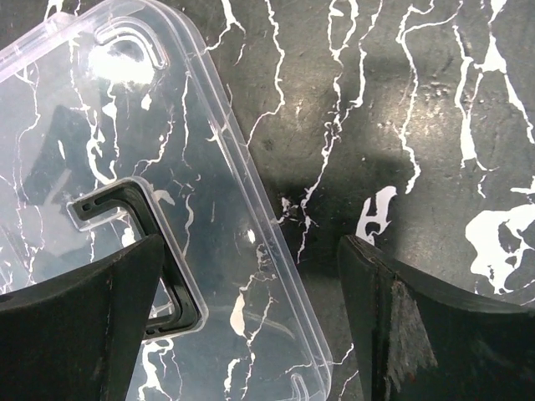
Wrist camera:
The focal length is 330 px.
end effector tip to the lid located at (114, 102) distance: 4 in
